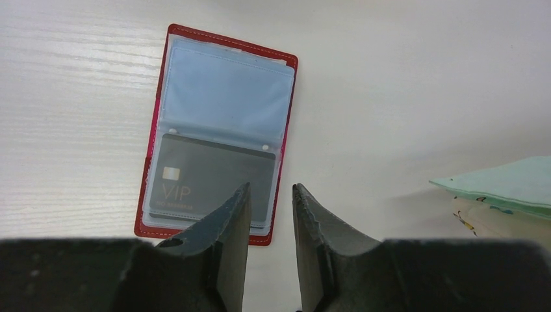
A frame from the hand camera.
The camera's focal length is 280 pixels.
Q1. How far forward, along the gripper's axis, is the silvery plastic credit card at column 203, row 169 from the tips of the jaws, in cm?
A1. 4.1 cm

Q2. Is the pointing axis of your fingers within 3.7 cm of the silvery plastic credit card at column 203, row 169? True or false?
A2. False

